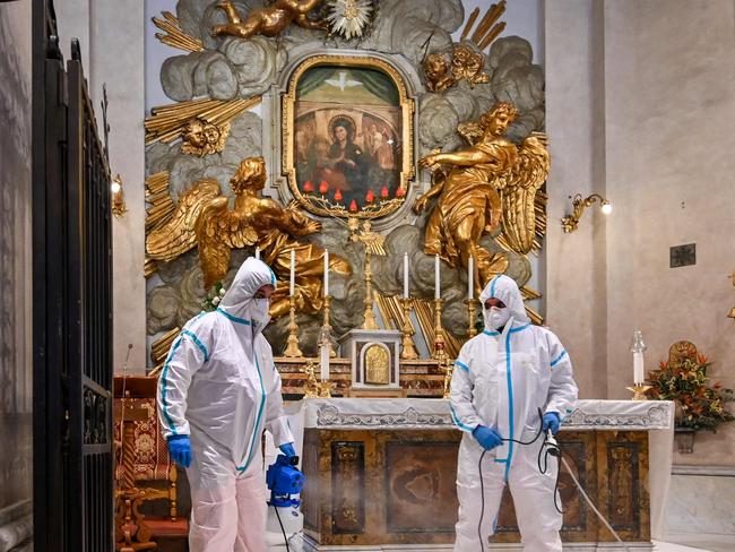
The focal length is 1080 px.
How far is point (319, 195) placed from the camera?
444 inches

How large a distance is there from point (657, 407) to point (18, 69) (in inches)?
216

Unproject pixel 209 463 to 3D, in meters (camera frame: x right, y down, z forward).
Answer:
(-0.81, 0.96, 5.55)

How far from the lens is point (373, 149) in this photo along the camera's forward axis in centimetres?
1150

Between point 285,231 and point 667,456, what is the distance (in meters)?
4.52

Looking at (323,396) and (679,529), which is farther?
(679,529)

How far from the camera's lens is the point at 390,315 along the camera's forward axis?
36.7ft

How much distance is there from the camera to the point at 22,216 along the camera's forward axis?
428 centimetres

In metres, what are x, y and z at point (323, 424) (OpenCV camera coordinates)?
(-0.31, 1.06, 7.71)

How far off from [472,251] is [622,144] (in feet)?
6.81

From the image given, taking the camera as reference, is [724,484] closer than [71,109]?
No

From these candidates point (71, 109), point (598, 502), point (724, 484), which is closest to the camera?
point (71, 109)

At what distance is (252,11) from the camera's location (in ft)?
37.2

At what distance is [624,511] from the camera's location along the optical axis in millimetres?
8102

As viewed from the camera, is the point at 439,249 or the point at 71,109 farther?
the point at 439,249

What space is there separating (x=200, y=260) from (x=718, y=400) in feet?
17.1

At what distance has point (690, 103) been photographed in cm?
1116

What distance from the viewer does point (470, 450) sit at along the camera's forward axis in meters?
6.74

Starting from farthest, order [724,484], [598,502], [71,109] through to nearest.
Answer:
[724,484], [598,502], [71,109]

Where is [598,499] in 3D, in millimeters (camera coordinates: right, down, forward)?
(1738, 1678, 8102)

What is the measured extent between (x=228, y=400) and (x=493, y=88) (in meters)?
7.05

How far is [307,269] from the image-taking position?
424 inches

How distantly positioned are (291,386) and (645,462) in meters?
3.41
